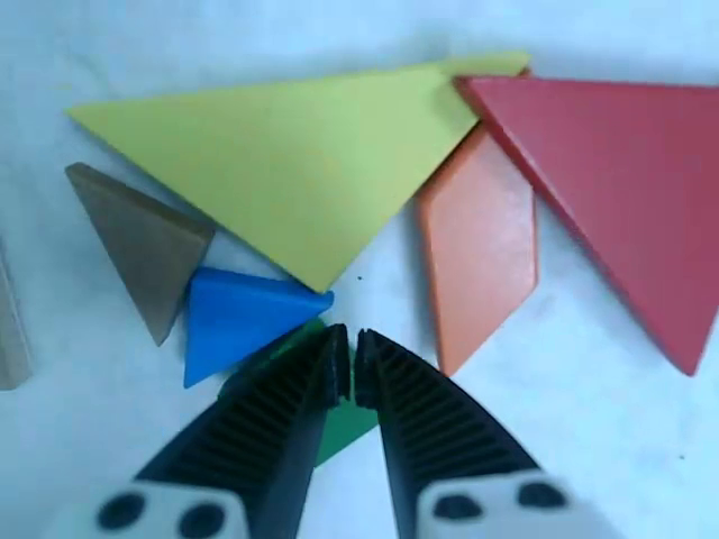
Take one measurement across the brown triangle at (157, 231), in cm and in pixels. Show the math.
Physical size ≈ 2.2 cm
Edge pixels: (109, 258), (188, 215)
Apparent size = √((188 − 109)² + (258 − 215)²) = 90 px
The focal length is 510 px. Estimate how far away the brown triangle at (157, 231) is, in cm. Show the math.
Depth = focal length × physical size ÷ apparent size = 510 × 2.2 ÷ 90 = 12.5 cm
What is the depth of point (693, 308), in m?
0.118
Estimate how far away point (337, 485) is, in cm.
16.9
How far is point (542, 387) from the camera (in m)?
0.141
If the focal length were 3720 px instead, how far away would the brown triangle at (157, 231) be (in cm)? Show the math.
Depth = focal length × physical size ÷ apparent size = 3720 × 2.2 ÷ 90 = 90.9 cm
